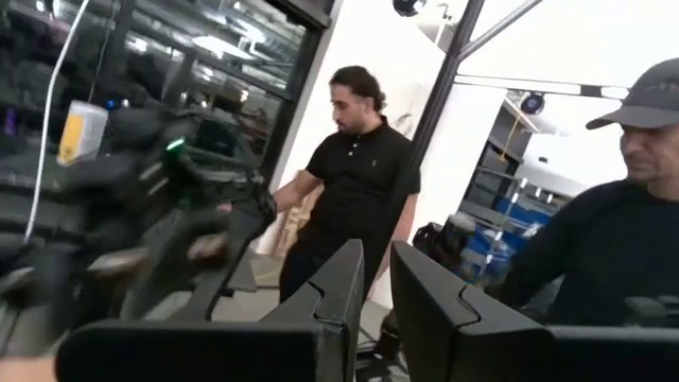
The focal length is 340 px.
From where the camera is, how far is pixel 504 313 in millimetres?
62

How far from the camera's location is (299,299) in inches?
2.62

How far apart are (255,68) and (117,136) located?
11.563 ft

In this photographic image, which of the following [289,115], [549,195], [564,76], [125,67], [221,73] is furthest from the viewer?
[549,195]

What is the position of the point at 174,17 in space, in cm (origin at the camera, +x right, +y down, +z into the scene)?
(-151.5, -159.7, 306.6)

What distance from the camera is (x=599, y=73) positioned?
2503mm

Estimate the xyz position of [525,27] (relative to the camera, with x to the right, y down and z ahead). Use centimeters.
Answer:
(162.4, -148.7, 301.6)

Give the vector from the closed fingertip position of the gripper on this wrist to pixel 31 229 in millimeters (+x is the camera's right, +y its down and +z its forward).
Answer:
(-718, 61, 663)

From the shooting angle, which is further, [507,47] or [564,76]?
[507,47]

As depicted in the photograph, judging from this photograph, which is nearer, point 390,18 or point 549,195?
point 390,18

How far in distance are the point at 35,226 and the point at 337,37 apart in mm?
3149

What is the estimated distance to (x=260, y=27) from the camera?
345.8 cm

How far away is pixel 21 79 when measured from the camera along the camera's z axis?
2.561m

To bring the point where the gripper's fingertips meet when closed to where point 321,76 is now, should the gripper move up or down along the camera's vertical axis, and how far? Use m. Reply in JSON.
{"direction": "up", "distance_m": 1.191}

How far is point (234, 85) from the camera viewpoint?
3.518m

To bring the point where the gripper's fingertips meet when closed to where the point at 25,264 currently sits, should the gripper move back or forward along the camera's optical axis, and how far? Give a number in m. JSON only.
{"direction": "forward", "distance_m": 0.155}

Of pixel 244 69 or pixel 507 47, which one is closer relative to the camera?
pixel 507 47

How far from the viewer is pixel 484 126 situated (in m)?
3.602

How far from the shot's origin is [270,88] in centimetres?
364.0

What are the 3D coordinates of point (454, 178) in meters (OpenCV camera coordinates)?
(1.185, -0.168, 3.634)

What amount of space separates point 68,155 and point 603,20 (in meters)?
3.466

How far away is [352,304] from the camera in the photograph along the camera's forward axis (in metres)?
0.068

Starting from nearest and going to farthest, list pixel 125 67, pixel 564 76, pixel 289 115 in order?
1. pixel 564 76
2. pixel 125 67
3. pixel 289 115

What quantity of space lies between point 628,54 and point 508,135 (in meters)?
2.070

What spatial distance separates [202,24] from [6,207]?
9.789ft

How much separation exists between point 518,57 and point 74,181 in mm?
3446

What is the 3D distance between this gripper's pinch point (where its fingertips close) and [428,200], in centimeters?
362.3
